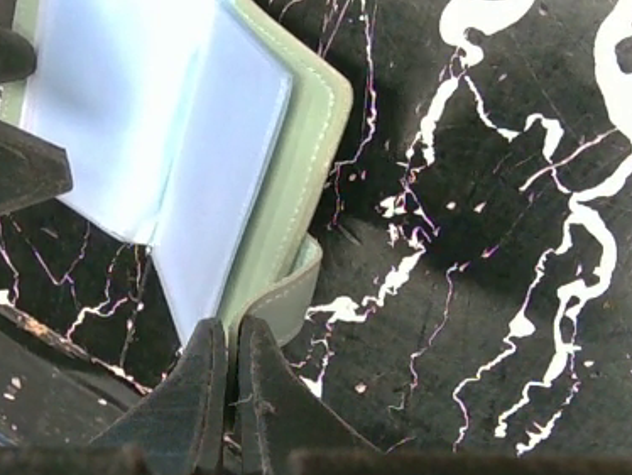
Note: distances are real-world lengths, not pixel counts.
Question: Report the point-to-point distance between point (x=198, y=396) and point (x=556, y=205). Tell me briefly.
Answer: That's roughly 13.5 cm.

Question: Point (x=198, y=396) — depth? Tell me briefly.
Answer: It's about 9.6 cm away.

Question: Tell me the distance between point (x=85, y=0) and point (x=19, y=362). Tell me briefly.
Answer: Straight line: 17.8 cm.

